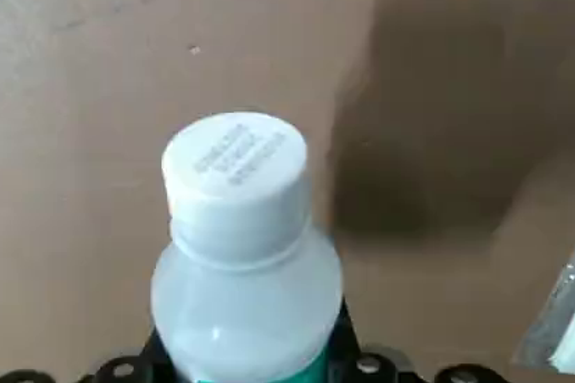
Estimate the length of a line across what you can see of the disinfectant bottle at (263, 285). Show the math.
True span ≈ 4.1 cm
Opposite edges: (152, 285), (340, 285)
Apparent span = 340 - 152 = 188 px
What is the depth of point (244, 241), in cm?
9.9
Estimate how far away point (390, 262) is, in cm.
20.3
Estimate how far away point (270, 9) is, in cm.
14.8
